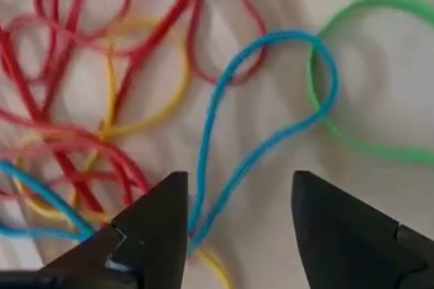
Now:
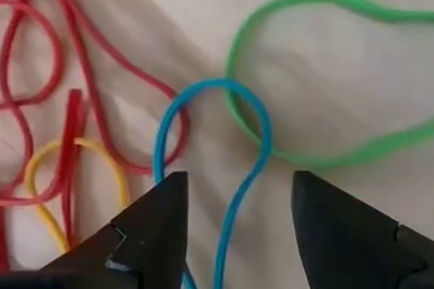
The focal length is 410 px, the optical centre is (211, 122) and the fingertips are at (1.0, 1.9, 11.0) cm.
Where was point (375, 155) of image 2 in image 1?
[409, 162]
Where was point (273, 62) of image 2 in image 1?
[358, 47]
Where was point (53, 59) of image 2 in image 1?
out of view
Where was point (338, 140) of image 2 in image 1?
[383, 135]
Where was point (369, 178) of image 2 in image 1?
[397, 176]
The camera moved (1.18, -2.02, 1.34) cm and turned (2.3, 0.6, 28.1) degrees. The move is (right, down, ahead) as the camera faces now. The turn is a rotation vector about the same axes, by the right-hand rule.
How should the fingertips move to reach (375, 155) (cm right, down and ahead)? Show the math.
Match in image 1: (409, 162)
Lens distortion: small
Without the rotation = (409, 162) rotated by (-2.3, -0.6, -28.1) degrees = (403, 81)
Shift in y = 81 - 155 = -74 px
Pixels from centre = 81 - 122 = -41 px
Depth = (focal length * move down - pixels from centre * move ahead) / shift = (410 * (-2.02) - (-41) * 1.34) / (-74) = (-828.2 - (-54.94)) / (-74) = -773.26 / (-74) = 10.4 cm
Right of the camera = (x - centre x) * depth / focal length = (375 - 211) * 10.4 / 410 = 4.2 cm
Down from the camera = (y - centre y) * depth / focal length = (155 - 122) * 10.4 / 410 = 0.8 cm
From the fingertips = (right, down, depth) - fingertips = (4.2, 0.8, 10.4) - (1.0, 1.9, 11.0) = (3.2, -1.1, -0.6) cm
Between the fingers? maybe
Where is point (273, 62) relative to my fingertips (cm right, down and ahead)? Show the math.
Match in image 1: (358, 47)
Lens distortion: small
Without the rotation = (358, 47) rotated by (-2.3, -0.6, -28.1) degrees = (304, 5)
Shift in y = 5 - 62 = -57 px
Pixels from centre = 5 - 122 = -117 px
Depth = (focal length * move down - pixels from centre * move ahead) / shift = (410 * (-2.02) - (-117) * 1.34) / (-57) = (-828.2 - (-156.78)) / (-57) = -671.42 / (-57) = 11.8 cm
Right of the camera = (x - centre x) * depth / focal length = (273 - 211) * 11.8 / 410 = 1.8 cm
Down from the camera = (y - centre y) * depth / focal length = (62 - 122) * 11.8 / 410 = -1.7 cm
From the fingertips = (right, down, depth) - fingertips = (1.8, -1.7, 11.8) - (1.0, 1.9, 11.0) = (0.8, -3.6, 0.8) cm
Between the fingers? no
